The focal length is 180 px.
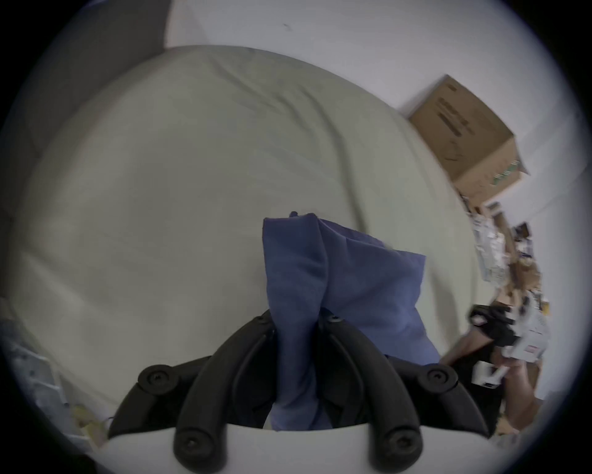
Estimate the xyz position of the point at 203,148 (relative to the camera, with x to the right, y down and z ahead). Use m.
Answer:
(-0.127, -0.121, 0.198)

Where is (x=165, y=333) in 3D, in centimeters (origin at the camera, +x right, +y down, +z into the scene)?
(-12.0, 8.7, 11.5)

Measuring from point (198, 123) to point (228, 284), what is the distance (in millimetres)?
250

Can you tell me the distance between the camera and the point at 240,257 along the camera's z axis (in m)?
0.167

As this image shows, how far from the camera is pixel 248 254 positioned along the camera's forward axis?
0.171 meters

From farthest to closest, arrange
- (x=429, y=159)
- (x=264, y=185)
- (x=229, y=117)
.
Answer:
(x=429, y=159)
(x=229, y=117)
(x=264, y=185)

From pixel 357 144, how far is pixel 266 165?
0.230 m

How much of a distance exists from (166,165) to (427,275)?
44.3 centimetres

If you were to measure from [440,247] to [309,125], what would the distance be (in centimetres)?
38.7

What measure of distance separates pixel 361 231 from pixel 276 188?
128mm

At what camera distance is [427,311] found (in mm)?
227

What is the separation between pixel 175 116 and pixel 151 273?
259 mm

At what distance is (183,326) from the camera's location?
0.407 ft

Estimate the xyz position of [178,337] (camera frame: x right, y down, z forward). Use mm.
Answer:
(-107, 90, 118)

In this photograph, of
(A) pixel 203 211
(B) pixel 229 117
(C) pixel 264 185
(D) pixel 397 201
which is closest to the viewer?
(A) pixel 203 211

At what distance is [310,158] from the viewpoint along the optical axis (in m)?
0.256

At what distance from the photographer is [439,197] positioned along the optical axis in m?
0.431

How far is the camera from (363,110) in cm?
47.6

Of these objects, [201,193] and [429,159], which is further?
[429,159]

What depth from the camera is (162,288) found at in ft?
0.422

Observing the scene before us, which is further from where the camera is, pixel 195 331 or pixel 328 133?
pixel 328 133

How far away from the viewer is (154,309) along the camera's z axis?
0.390 ft

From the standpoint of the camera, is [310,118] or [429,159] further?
[429,159]
